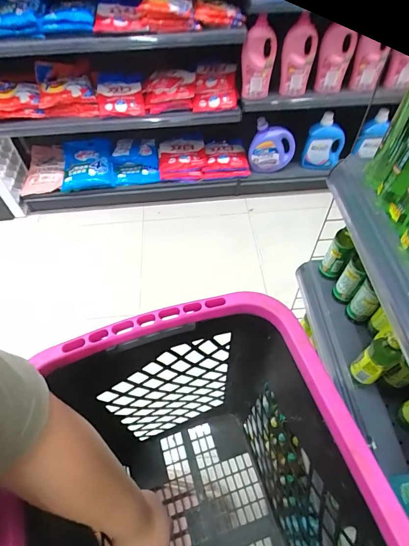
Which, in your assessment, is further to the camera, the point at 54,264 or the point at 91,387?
the point at 54,264

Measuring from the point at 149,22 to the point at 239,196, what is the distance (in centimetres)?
96.3

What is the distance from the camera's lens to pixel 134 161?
1.811 m

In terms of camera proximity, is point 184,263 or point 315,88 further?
point 184,263

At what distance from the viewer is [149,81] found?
155.0cm

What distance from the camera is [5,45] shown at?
3.924ft

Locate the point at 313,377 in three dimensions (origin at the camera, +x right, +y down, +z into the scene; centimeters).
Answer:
(12.8, 12.3, 39.2)

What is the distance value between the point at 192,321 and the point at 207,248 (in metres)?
1.584

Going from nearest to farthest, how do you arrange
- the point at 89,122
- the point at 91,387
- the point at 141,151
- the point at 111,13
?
the point at 91,387 → the point at 111,13 → the point at 89,122 → the point at 141,151

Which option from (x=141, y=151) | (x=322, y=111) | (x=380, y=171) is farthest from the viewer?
(x=141, y=151)

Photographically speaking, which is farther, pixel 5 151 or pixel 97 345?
pixel 5 151

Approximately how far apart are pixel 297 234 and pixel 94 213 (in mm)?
1176

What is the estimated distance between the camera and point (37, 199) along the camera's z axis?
1.748m

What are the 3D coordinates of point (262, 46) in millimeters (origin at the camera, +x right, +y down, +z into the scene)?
(255, -1003, 1475)

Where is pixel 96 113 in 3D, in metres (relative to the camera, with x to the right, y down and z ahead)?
(-0.475, -0.705, 1.469)

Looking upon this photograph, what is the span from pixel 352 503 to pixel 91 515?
279 millimetres

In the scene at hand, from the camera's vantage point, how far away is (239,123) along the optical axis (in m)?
1.705

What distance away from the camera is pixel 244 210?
1.966 meters

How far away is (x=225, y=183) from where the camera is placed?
184.2cm

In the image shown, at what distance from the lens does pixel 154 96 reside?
1.532 m

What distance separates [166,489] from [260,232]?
1504 mm

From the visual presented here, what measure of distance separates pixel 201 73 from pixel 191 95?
6.65 inches

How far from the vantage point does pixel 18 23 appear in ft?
3.520
